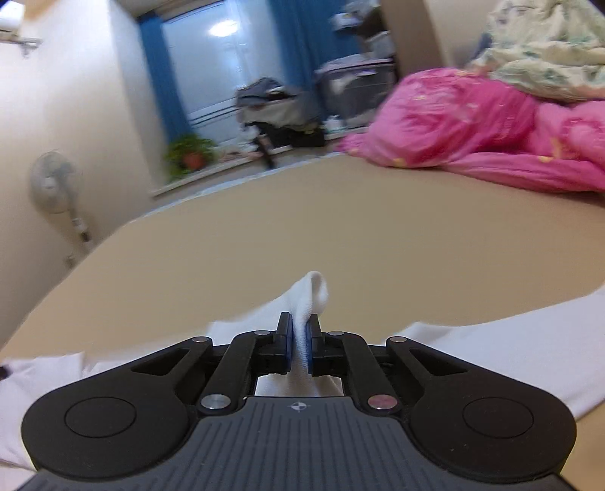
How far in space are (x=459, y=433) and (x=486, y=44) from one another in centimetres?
151.4

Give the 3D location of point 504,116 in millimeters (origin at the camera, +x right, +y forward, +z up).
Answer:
(553, 543, 366)

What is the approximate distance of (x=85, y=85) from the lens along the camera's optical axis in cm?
136.2

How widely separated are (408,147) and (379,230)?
1.396ft

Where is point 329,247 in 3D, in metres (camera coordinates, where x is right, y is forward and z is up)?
(0.053, 0.489, 0.009)

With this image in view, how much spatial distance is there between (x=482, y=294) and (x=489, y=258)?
0.281ft

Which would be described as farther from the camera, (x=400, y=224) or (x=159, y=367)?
(x=400, y=224)

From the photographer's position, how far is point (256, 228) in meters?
0.663

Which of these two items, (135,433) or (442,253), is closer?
(135,433)

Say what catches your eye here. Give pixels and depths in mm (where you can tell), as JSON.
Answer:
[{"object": "potted plant", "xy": [191, 153], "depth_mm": 2040}, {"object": "shirt", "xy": [511, 340], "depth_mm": 212}, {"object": "standing fan", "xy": [57, 181]}, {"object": "bed", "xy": [340, 227], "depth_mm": 550}, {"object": "pink quilt", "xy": [473, 125], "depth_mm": 597}]

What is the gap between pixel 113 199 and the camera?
68.32 inches

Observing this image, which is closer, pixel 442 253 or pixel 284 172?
pixel 442 253

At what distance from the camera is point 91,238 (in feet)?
5.680

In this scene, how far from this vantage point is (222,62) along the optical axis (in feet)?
6.931

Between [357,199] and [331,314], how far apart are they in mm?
403

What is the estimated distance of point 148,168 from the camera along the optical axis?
173.1 cm

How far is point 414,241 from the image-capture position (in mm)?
436

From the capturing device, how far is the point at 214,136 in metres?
2.287
